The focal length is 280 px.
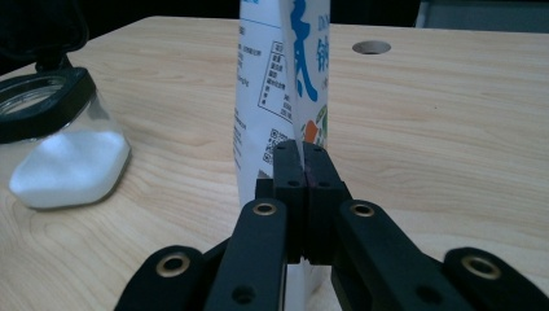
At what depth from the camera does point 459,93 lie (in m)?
0.267

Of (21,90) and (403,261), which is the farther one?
(21,90)

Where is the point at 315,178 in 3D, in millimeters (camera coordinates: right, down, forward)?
(12, 7, 83)

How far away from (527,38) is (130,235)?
0.470m

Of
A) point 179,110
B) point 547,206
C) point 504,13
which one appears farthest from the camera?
point 504,13

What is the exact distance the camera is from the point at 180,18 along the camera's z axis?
612mm

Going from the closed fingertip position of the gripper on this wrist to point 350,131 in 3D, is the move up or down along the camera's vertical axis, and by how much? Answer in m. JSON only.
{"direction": "up", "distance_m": 0.027}

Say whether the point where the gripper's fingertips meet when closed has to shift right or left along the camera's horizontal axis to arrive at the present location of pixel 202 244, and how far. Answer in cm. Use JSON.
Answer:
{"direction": "left", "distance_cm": 5.4}

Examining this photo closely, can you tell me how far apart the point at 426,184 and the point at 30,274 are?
26.4 centimetres

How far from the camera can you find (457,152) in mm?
211

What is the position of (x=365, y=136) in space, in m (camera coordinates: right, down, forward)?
(0.077, -0.016, 0.237)

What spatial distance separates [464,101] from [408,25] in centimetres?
157.4

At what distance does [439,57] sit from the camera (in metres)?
0.327

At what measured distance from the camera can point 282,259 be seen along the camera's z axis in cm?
5.6

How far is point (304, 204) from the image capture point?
82 mm

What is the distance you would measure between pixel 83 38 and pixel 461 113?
317 mm

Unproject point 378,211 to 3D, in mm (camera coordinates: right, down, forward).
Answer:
(27, 15, 72)

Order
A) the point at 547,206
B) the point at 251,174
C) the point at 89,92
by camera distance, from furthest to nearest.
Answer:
the point at 89,92
the point at 547,206
the point at 251,174

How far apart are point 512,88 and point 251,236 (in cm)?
31.5

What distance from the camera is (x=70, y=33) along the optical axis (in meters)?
0.214

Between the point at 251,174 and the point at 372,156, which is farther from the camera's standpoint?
the point at 372,156

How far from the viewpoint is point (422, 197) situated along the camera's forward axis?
183 mm

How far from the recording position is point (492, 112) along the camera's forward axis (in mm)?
241

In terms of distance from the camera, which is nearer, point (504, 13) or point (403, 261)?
point (403, 261)

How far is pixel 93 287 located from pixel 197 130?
15.4 cm

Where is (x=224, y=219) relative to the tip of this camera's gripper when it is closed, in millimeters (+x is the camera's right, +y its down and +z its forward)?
(-42, 37, 78)

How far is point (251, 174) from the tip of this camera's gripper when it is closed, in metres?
0.040
